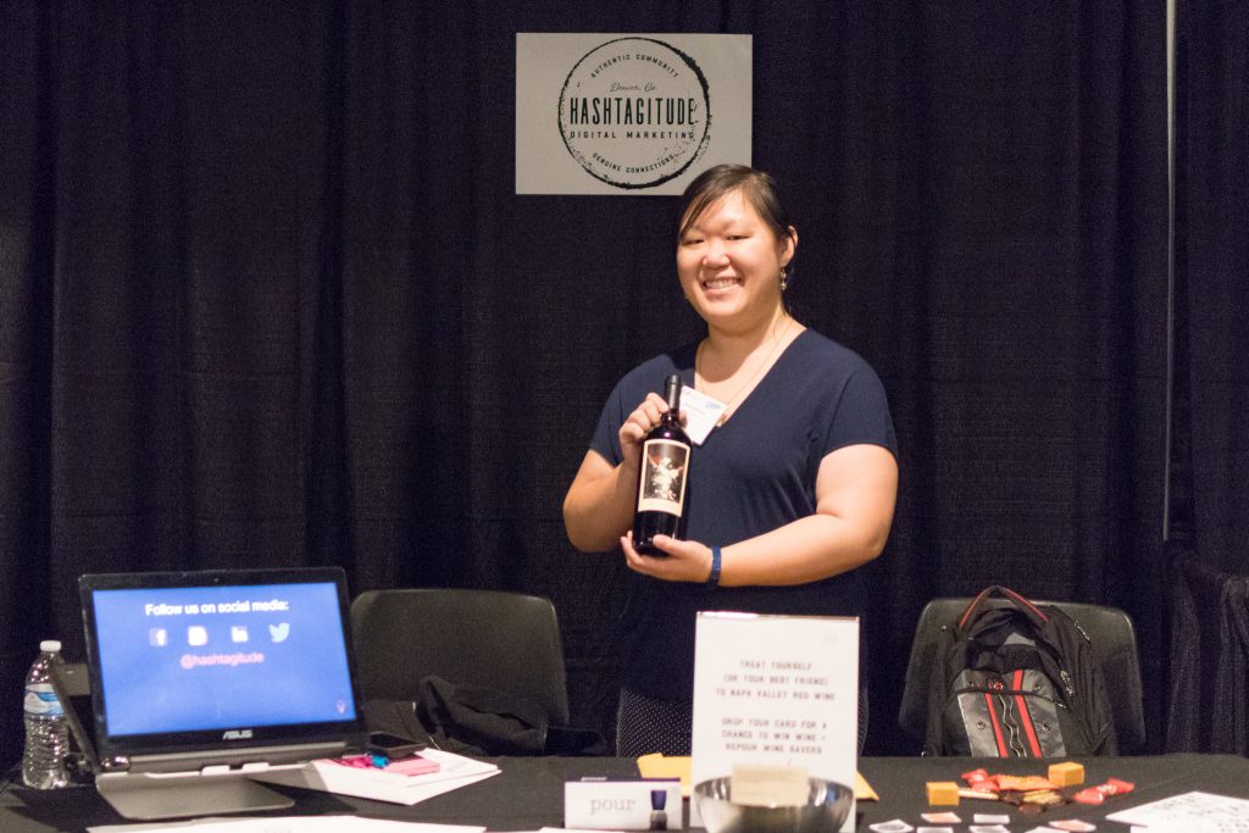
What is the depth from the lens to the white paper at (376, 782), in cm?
197.9
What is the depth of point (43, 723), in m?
2.186
